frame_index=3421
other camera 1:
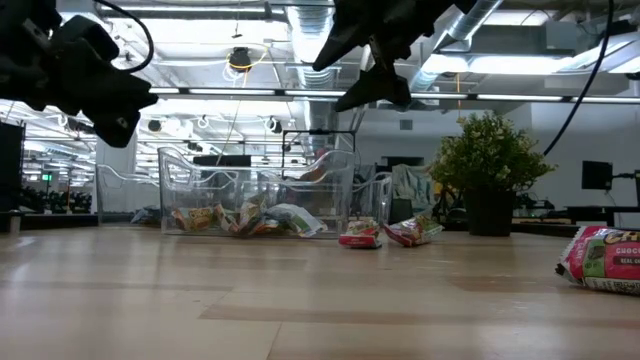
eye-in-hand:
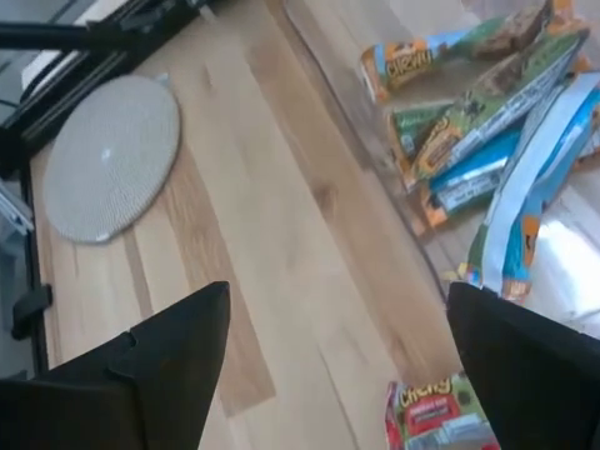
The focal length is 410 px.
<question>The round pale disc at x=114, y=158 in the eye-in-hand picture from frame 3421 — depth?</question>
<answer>The depth is 434mm.</answer>
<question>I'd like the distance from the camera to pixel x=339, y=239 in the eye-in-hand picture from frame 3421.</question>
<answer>It's about 301mm away.</answer>
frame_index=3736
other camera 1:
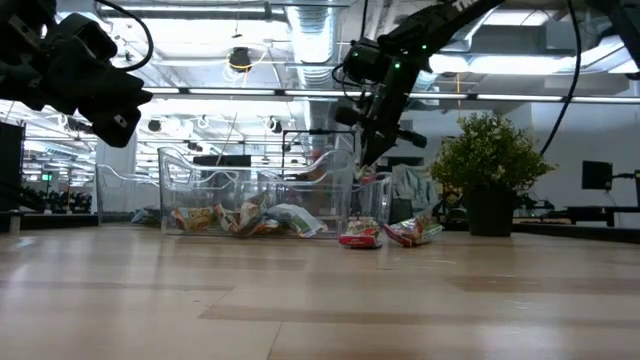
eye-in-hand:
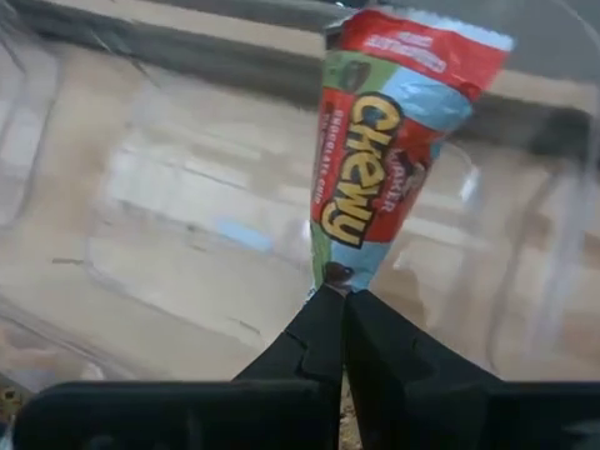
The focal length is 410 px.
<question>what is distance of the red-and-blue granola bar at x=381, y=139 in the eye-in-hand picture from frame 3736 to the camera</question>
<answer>I'd say 86mm.</answer>
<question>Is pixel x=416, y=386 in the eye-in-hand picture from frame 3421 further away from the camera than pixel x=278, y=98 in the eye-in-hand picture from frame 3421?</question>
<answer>no</answer>
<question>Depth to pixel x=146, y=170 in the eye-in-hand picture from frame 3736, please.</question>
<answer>264mm.</answer>
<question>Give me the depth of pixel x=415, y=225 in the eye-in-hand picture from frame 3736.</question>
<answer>Around 223mm.</answer>
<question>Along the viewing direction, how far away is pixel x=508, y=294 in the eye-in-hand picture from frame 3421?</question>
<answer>The depth is 231mm.</answer>
